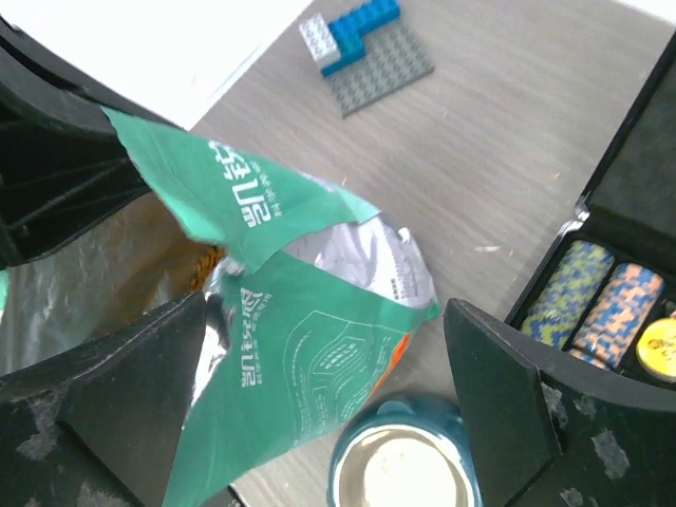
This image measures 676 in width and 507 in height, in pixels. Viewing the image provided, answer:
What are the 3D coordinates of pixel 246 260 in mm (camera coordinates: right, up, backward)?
(-34, -3, -171)

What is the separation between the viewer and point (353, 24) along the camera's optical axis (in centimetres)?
59.1

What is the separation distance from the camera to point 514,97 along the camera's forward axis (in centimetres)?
53.3

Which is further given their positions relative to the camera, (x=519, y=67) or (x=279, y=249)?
(x=519, y=67)

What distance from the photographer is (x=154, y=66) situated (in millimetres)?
650

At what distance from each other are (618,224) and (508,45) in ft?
0.874

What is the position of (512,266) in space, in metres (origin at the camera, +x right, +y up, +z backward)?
(0.181, -0.014, -0.477)

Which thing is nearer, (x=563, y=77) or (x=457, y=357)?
(x=457, y=357)

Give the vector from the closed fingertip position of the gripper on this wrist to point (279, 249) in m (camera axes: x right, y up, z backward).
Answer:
(-0.018, 0.019, -0.039)

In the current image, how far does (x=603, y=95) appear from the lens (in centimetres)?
50.5

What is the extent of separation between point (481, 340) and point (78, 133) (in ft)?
0.414

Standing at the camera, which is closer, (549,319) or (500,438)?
(500,438)

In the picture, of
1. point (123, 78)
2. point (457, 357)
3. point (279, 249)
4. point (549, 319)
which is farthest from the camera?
point (123, 78)

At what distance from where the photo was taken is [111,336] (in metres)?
0.106

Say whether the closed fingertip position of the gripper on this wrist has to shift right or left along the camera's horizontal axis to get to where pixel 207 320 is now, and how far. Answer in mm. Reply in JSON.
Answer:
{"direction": "left", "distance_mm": 41}

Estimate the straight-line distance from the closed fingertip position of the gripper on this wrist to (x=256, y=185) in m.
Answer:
0.074

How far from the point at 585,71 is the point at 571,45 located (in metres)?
0.039

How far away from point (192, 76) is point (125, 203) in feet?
1.984

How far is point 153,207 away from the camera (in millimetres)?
201

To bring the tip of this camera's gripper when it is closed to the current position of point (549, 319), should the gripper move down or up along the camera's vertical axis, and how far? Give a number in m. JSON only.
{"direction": "down", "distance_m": 0.042}

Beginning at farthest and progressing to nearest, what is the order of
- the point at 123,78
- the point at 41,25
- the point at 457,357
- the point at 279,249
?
the point at 123,78 > the point at 41,25 > the point at 279,249 > the point at 457,357

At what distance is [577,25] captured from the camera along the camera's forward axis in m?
0.538

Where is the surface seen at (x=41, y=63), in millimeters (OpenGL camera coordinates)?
(-87, 56, -131)

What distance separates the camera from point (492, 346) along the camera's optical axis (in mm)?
106

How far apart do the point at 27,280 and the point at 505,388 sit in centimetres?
17.2

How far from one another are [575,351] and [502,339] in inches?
13.69

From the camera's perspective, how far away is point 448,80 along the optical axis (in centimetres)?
56.3
